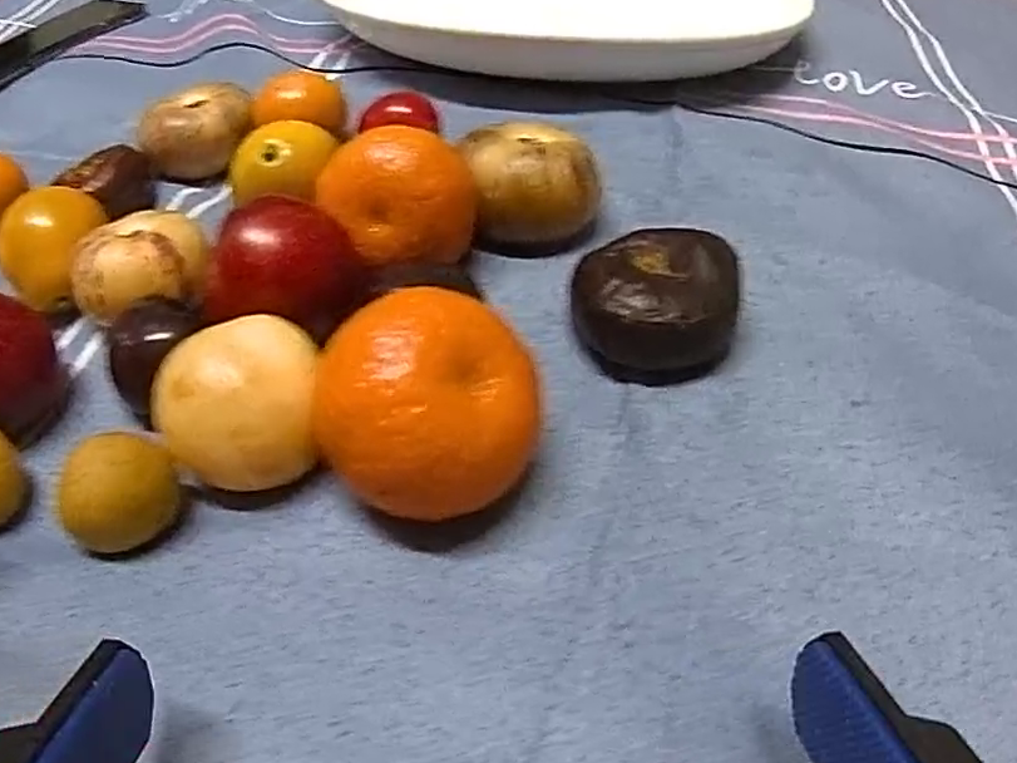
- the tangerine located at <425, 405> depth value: 5.4 in.
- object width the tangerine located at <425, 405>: 1.7 in.
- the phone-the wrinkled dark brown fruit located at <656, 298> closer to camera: The wrinkled dark brown fruit.
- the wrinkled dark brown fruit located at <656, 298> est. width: 1.7 in.
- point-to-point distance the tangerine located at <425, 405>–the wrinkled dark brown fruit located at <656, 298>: 2.8 in.
